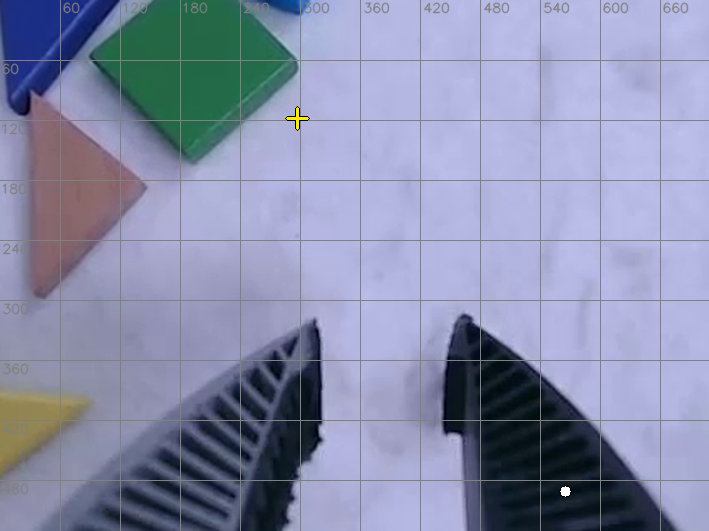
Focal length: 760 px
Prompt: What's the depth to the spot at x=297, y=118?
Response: Approximately 18.7 centimetres.

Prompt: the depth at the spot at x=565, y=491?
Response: I'd say 9.3 centimetres.

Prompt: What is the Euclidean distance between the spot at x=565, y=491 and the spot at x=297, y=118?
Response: I get 12.0 centimetres.

